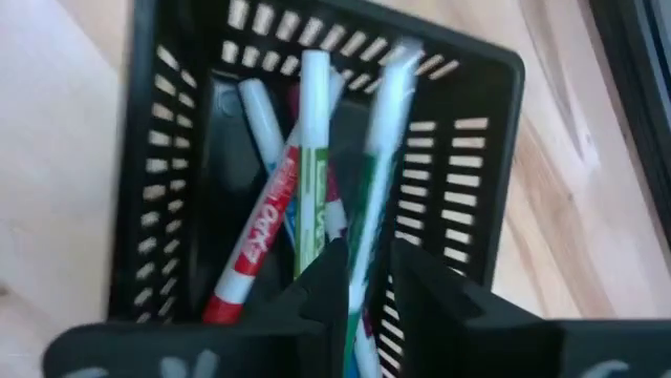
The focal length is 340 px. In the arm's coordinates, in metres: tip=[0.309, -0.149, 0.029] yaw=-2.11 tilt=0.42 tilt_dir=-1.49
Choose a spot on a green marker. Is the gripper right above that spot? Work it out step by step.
Green marker: pixel (383, 137)
Spot straight below the gripper: (351, 237)
Error right in the image: about 0.010 m
Error up in the image: about 0.036 m
Image right, in the arm's axes = (cos(yaw), sin(yaw)) = (cos(-2.11), sin(-2.11)) = (-0.513, -0.858)
Image up, in the arm's axes = (-sin(yaw), cos(yaw)) = (0.858, -0.513)
Move = error right * image right + error up * image up = 0.010 * (-0.513, -0.858) + 0.036 * (0.858, -0.513) = (0.026, -0.027) m
New position = tip + move = (0.309, -0.149) + (0.026, -0.027) = (0.335, -0.176) m
Distance to move = sqrt(0.026^2 + (-0.027)^2) = 0.037 m
Lined up (within 0.02 m)? 0.037 >= 0.02, so no
